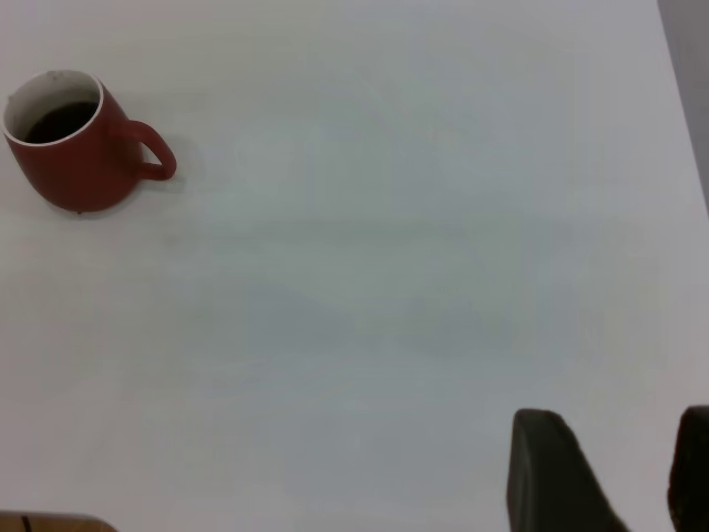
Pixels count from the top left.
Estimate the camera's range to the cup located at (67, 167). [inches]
20.1 in
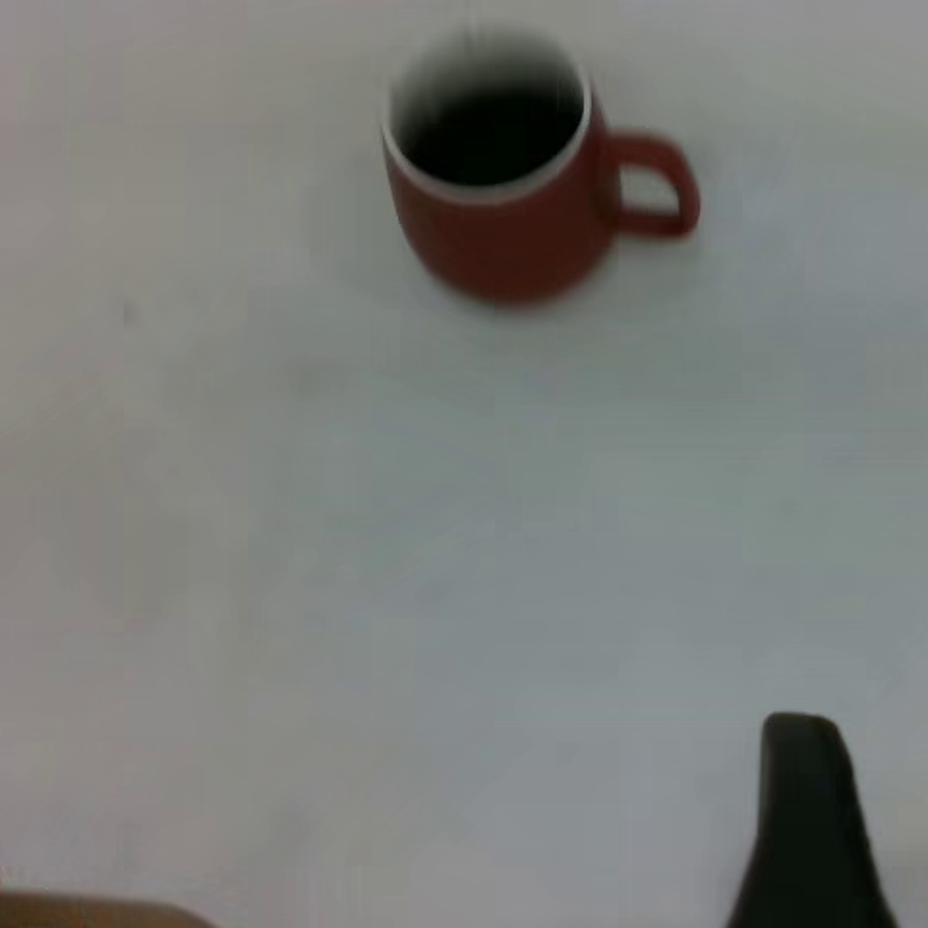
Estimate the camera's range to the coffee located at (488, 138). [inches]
20.3 in
